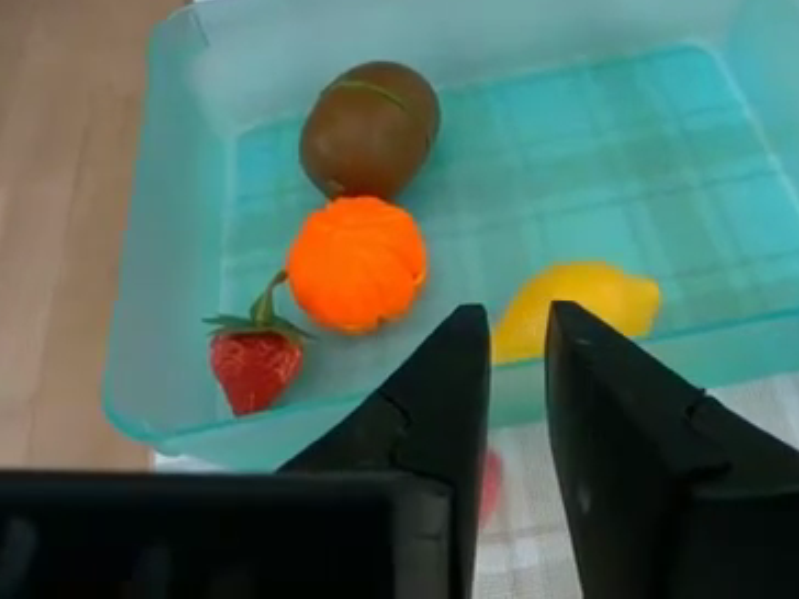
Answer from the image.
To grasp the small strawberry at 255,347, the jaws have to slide left.
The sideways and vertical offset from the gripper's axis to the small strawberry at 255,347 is 8cm left and 7cm down.
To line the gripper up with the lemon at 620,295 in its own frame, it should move 4cm right and 5cm down.
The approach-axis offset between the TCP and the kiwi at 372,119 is 18cm.
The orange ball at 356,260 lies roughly 15cm from the fingertips.
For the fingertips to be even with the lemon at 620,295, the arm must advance 11cm.
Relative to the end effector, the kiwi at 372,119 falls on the left.
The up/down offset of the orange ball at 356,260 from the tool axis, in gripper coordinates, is 5cm down.
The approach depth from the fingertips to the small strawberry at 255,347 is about 12cm.
